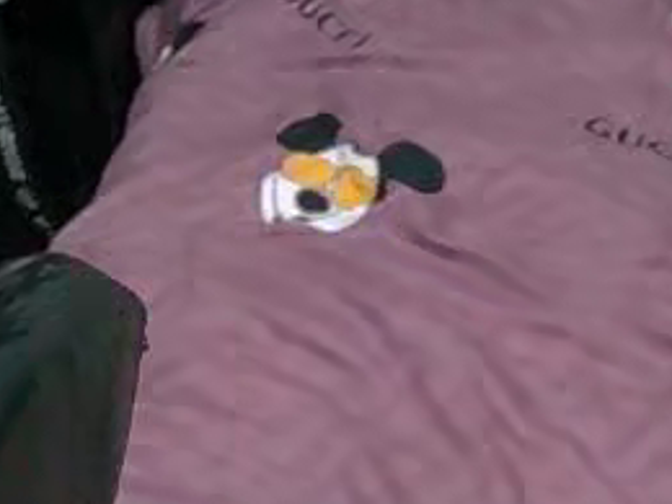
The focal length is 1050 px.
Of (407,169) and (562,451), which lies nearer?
(562,451)

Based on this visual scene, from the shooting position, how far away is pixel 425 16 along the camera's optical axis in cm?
92.7

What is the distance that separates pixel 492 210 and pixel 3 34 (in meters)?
0.730

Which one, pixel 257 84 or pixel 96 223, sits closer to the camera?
pixel 96 223

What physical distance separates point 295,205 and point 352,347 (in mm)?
153

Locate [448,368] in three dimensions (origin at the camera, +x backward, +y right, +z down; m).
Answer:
(-0.598, 0.065, 0.066)

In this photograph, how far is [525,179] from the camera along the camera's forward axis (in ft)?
2.418

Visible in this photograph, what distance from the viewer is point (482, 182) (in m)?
0.738

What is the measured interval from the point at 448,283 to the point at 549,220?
9.4cm

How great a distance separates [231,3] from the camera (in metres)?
0.966

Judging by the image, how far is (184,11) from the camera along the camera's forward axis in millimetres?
1007

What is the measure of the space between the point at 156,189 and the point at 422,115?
0.208 meters

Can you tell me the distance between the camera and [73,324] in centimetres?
8.4

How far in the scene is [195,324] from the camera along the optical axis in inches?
25.32

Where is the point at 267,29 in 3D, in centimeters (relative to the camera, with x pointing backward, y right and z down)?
(-92.3, -5.8, -19.3)

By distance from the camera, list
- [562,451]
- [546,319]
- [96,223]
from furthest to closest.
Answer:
[96,223]
[546,319]
[562,451]

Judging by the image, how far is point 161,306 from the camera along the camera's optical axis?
2.158ft

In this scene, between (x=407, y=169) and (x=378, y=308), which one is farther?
(x=407, y=169)

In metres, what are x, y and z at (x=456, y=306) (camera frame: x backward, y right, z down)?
(-0.635, 0.073, 0.033)

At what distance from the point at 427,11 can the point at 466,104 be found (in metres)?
0.154

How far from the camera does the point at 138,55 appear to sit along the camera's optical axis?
4.207 feet

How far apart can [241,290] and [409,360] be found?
4.88 inches

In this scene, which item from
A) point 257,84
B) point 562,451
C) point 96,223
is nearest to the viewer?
point 562,451
